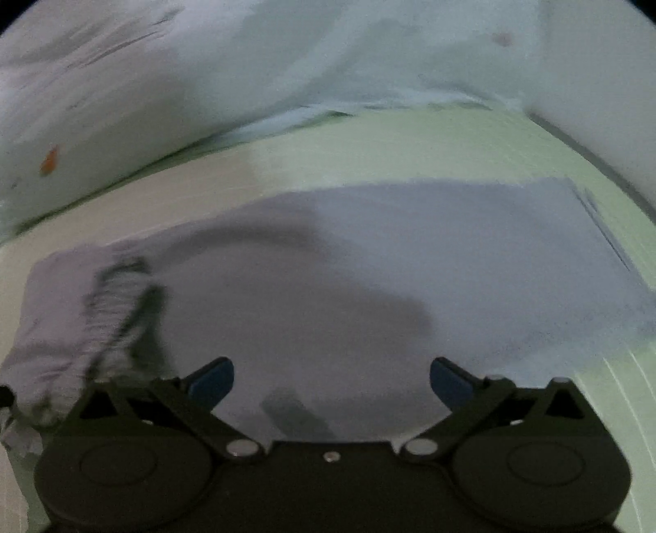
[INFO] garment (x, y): (410,267)
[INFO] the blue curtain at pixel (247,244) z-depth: not in view
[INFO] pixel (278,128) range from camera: 0.415 meters
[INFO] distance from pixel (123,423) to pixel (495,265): 0.267 meters
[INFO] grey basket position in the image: not in frame
